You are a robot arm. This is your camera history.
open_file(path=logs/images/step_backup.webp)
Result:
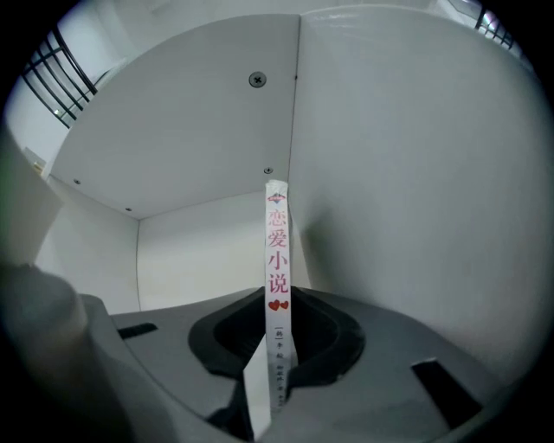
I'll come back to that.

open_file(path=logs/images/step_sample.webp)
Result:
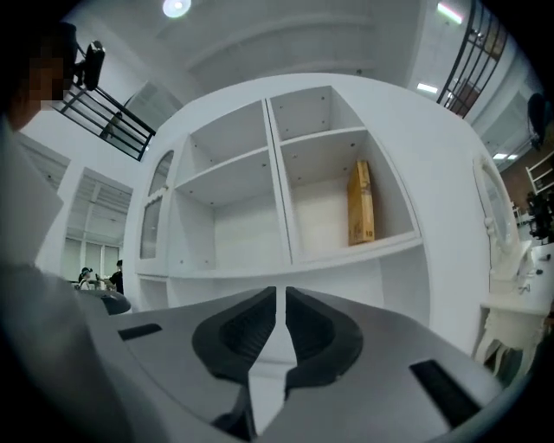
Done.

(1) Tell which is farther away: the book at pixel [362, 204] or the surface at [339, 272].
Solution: the surface at [339, 272]
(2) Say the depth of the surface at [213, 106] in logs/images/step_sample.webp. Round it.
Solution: roughly 102cm
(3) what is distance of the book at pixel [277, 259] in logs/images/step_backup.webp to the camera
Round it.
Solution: roughly 10cm
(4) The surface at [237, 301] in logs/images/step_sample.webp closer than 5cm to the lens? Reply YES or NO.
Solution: NO
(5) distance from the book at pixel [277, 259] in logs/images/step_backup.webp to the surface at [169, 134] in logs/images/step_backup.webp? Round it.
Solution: roughly 17cm
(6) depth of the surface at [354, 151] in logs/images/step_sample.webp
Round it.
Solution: roughly 37cm
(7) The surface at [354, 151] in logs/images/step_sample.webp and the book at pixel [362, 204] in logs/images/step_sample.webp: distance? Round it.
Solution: roughly 19cm
